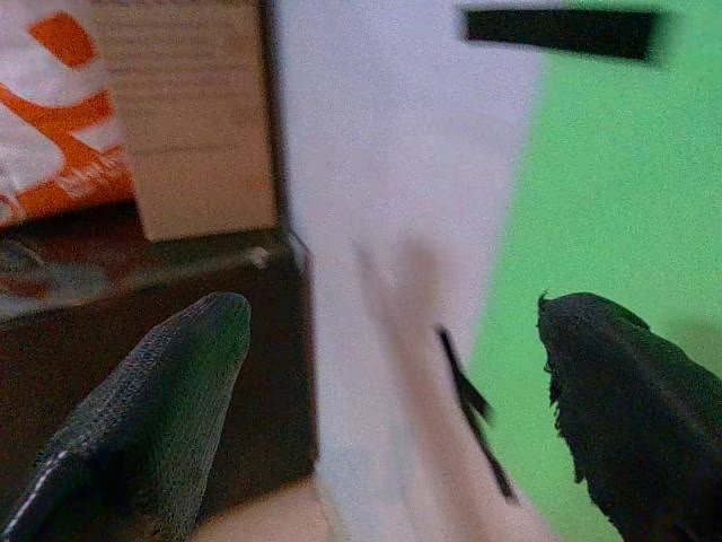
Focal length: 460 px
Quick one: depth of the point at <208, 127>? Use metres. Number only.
0.568

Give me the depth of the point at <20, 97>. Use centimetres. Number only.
56.0

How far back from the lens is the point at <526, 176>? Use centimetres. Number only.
19.6

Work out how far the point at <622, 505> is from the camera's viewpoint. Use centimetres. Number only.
7.3

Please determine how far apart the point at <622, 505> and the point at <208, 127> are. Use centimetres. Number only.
58.6

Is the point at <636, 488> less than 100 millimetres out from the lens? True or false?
True.

